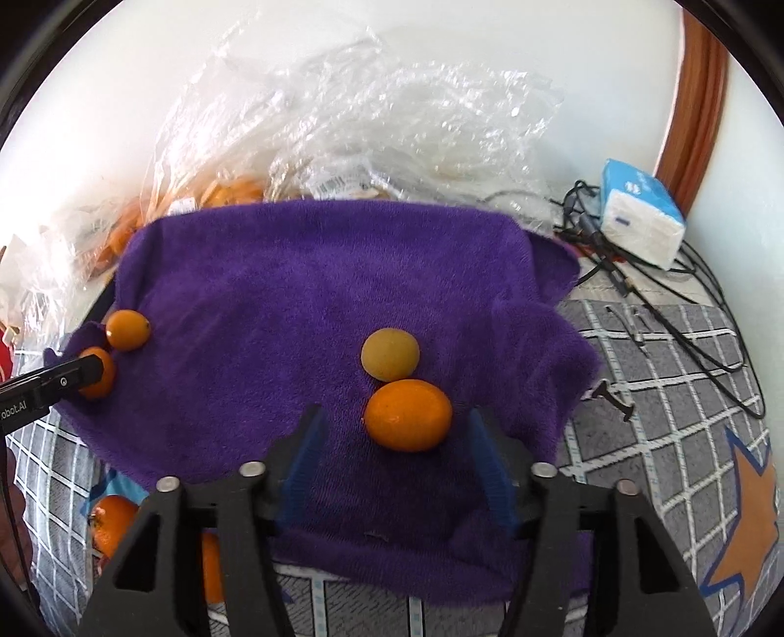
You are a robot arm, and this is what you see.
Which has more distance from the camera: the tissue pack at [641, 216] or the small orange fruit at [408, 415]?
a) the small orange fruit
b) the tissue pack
b
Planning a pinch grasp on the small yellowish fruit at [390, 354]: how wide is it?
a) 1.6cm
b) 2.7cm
b
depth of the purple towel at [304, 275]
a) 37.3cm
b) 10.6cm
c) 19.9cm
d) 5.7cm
c
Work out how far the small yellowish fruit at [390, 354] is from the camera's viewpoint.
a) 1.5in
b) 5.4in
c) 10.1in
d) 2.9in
b
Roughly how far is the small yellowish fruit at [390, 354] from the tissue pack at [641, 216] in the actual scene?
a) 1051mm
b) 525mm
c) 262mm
c
